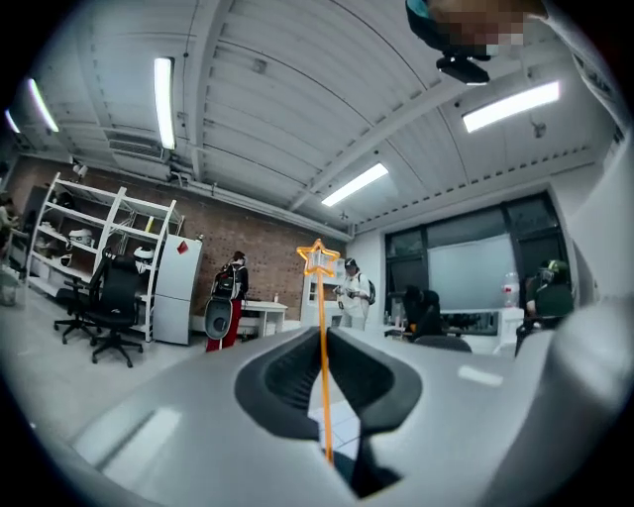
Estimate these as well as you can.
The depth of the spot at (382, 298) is 3.19 meters.
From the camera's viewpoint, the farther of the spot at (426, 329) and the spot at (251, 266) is the spot at (251, 266).
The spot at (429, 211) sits 2.47 meters from the camera.
